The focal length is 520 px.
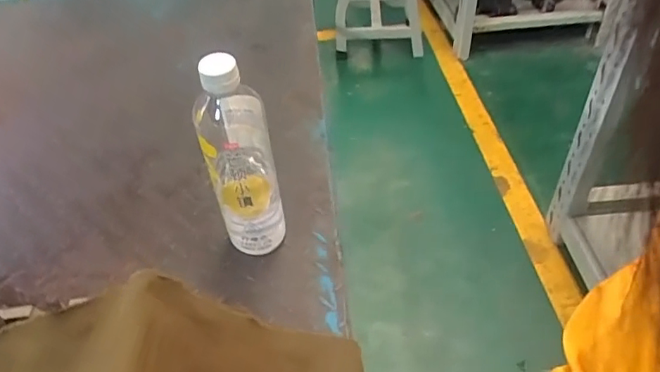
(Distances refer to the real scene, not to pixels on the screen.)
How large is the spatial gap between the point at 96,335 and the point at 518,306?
3.674 ft

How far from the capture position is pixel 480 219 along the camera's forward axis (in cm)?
144.0

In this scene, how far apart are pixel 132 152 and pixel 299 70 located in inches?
20.11

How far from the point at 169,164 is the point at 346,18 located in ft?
6.378

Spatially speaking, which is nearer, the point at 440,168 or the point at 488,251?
the point at 488,251

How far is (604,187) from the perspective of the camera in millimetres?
1289

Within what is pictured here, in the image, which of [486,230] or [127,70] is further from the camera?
[486,230]

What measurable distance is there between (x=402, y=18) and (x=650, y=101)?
1508 millimetres

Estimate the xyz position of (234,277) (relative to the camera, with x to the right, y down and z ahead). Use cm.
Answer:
(-9.6, 9.2, 52.6)

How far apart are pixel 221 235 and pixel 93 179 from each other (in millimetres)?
200

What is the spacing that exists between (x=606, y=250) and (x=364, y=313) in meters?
0.669

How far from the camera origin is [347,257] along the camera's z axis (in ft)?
4.335

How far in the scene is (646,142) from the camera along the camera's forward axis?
48.16 inches

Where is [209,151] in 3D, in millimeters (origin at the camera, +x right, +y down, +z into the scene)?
(-104, -29, 451)

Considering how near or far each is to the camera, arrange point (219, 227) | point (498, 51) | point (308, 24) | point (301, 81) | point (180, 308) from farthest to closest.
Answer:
point (498, 51) > point (301, 81) > point (308, 24) > point (219, 227) > point (180, 308)

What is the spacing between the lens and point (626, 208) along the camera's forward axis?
1.327 meters

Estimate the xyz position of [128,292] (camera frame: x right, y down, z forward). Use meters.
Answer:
(-0.131, 0.069, 0.340)

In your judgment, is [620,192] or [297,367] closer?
[297,367]

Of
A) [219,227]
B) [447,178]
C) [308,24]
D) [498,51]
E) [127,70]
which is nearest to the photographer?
[219,227]

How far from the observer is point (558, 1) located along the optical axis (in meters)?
2.256

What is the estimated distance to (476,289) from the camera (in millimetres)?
1295

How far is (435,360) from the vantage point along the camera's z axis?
114.5cm

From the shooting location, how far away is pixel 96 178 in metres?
0.642
